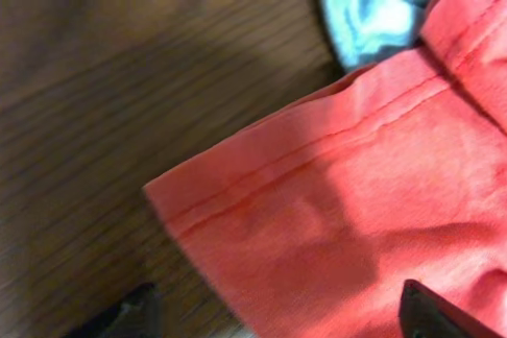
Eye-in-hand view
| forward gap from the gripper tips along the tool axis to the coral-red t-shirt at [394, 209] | 3.0 centimeters |
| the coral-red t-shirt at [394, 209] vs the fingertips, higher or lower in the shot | higher |
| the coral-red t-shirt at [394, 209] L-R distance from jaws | right by 4.0 centimeters |
